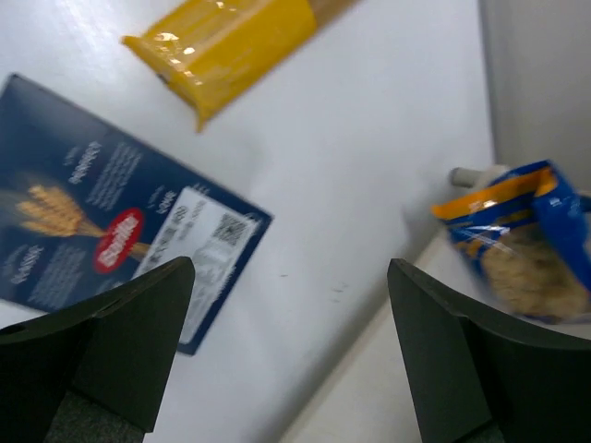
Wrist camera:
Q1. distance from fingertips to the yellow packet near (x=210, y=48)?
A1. roughly 9.0 inches

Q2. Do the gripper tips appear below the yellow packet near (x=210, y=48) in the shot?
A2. yes

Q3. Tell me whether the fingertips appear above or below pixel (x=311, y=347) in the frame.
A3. above

